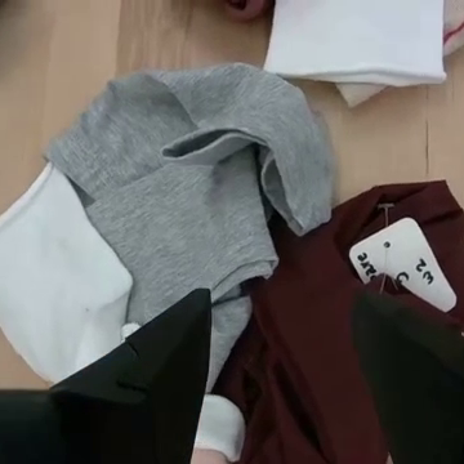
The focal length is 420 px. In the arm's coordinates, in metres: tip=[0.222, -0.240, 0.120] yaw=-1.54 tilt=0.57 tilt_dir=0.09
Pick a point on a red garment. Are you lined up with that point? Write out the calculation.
Red garment: at (293, 382)
Spot straight below the gripper: (268, 317)
Error right in the image ≈ 0.010 m
Error up in the image ≈ -0.027 m
Image right, in the arm's axes = (cos(yaw), sin(yaw)) = (cos(-1.54), sin(-1.54)) = (0.031, -1.000)
Image up, in the arm's axes = (-sin(yaw), cos(yaw)) = (1.000, 0.031)
Move = error right × image right + error up × image up = 0.010 × (0.031, -1.000) + (-0.027) × (1.000, 0.031) = (-0.027, -0.011) m
Target = tip + move = (0.222, -0.240) + (-0.027, -0.011) = (0.195, -0.251) m
Distance to move = √((-0.027)² + (-0.011)²) = 0.029 m
Lined up (within 0.02 m)? 0.029 ≥ 0.02, so no
